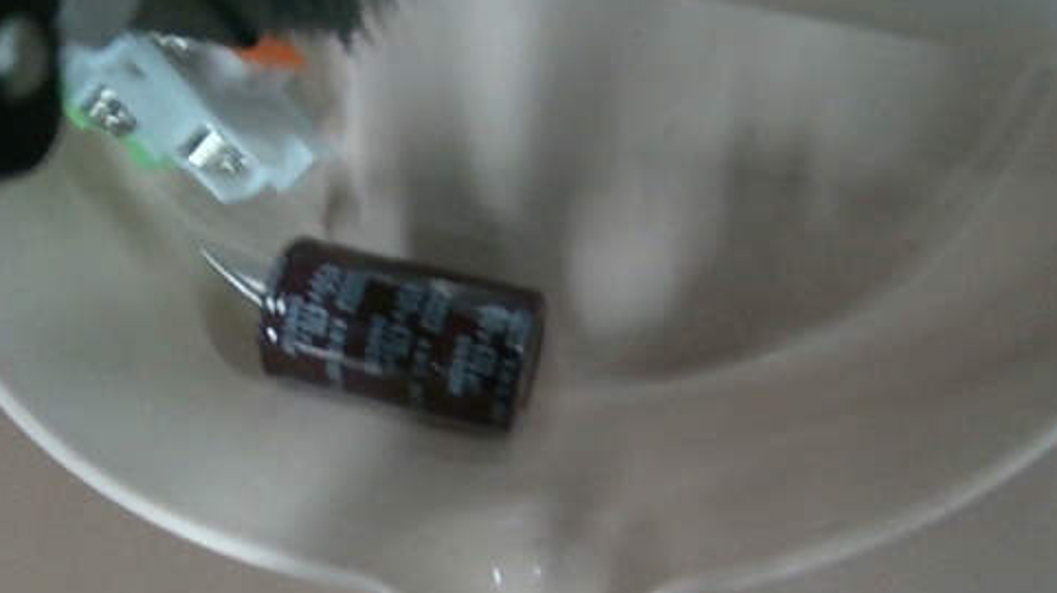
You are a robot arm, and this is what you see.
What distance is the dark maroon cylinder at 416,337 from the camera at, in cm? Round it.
16 centimeters.
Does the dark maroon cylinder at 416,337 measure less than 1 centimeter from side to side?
No.
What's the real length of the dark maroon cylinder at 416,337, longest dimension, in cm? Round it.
5 centimeters.
